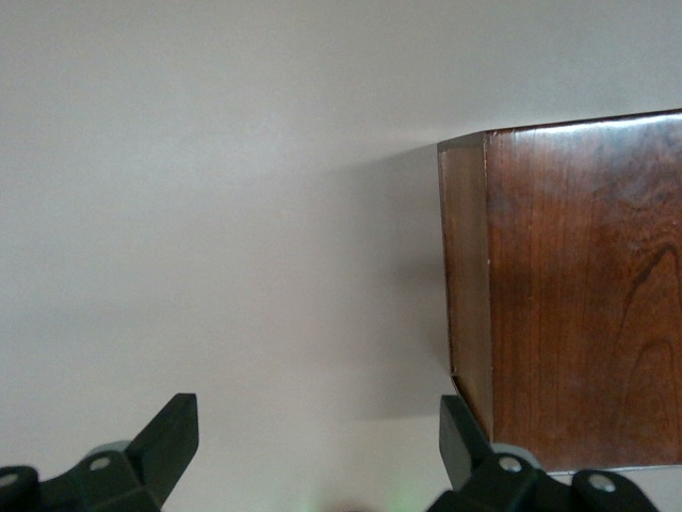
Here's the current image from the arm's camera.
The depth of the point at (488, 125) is 54.5 centimetres.
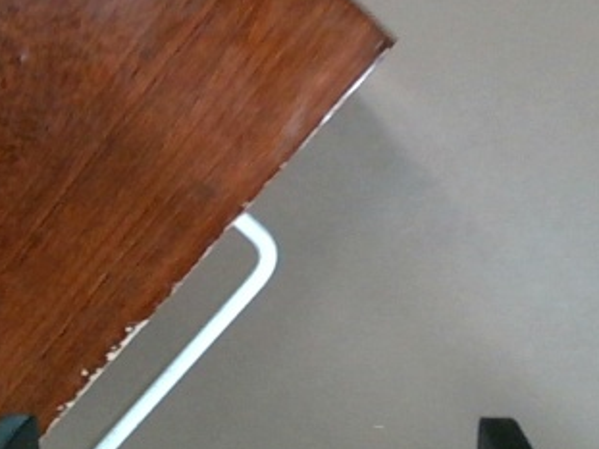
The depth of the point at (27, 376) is 28.5 centimetres.
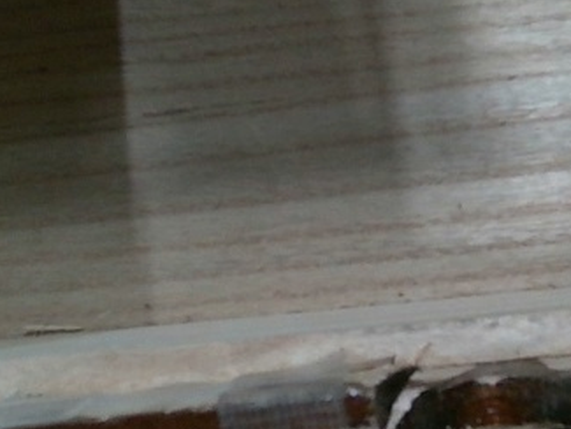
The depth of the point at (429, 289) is 16.3 centimetres.
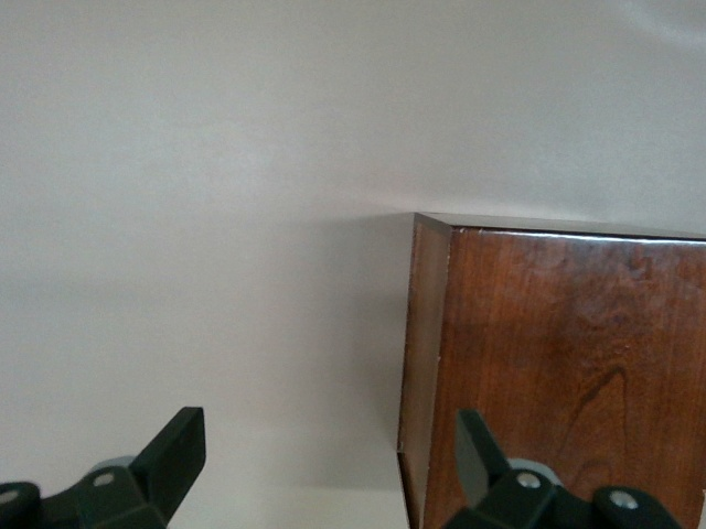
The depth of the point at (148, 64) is 52.3 centimetres.
